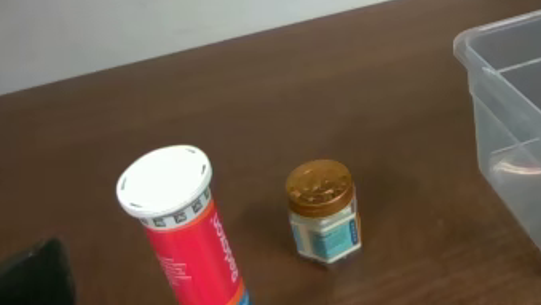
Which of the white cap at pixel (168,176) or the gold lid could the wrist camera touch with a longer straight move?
the gold lid
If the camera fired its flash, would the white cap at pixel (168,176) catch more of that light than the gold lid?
yes
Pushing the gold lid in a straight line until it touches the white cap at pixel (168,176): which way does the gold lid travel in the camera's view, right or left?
left
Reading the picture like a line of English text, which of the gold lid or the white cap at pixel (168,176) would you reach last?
the gold lid
